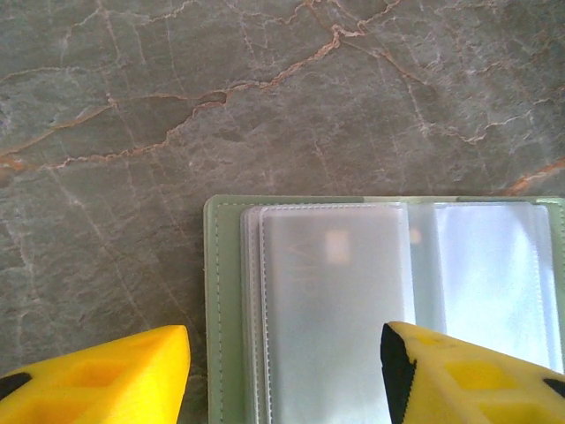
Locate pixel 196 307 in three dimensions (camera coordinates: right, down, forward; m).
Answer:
(-0.026, 0.031, 0.112)

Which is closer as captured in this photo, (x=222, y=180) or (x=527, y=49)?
(x=222, y=180)

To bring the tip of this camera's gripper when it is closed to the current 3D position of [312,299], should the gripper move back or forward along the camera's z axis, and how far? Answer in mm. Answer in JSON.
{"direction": "forward", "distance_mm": 18}

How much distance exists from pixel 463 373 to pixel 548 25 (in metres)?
0.192

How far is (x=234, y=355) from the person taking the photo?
0.355 feet

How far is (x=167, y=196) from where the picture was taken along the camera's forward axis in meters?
0.113

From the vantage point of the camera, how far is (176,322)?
110 millimetres

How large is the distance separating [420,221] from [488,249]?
0.112 feet

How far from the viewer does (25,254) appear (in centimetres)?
9.9

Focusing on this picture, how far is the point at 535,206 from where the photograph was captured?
148 millimetres

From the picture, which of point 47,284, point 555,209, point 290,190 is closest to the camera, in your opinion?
point 47,284

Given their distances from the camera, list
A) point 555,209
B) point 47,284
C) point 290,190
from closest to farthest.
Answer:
point 47,284 < point 290,190 < point 555,209

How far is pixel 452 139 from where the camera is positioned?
15.0 cm

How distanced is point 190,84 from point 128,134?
27mm

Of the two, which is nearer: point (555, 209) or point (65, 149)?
point (65, 149)

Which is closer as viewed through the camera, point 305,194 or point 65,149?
point 65,149

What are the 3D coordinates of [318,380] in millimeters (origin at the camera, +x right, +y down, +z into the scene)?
(13, 53, 110)

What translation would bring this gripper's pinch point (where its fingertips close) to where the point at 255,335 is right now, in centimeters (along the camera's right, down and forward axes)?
(-0.8, 0.3, 1.4)

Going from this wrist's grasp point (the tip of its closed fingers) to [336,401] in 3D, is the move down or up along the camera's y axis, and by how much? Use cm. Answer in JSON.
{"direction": "down", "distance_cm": 2.6}

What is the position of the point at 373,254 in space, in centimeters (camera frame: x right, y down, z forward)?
(3.3, 1.5, 12.0)

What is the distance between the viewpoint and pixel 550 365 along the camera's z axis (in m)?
0.143

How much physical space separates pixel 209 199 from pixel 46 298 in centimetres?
5.6

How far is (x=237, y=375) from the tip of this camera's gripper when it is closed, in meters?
0.025

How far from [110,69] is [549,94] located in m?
0.198

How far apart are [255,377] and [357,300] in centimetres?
4.1

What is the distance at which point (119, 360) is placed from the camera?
2.82 inches

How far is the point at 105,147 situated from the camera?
0.356 ft
